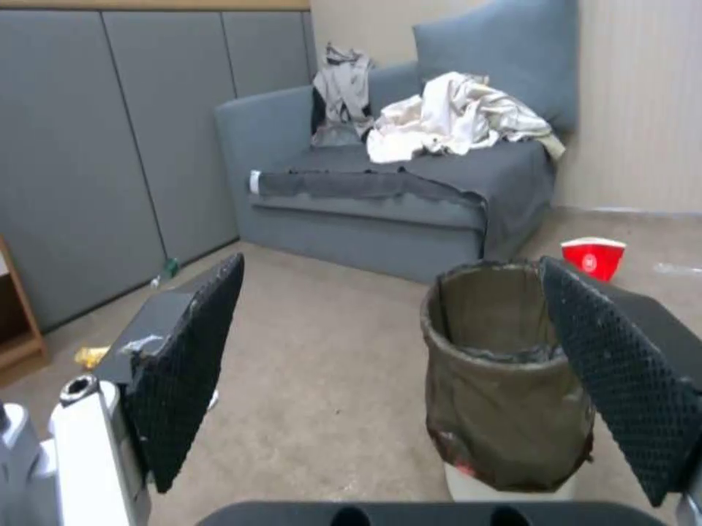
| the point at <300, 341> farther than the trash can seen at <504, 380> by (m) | 0.63 |
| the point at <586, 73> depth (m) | 1.36 |
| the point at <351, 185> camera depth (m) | 1.29 |
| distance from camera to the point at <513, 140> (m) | 1.28 |
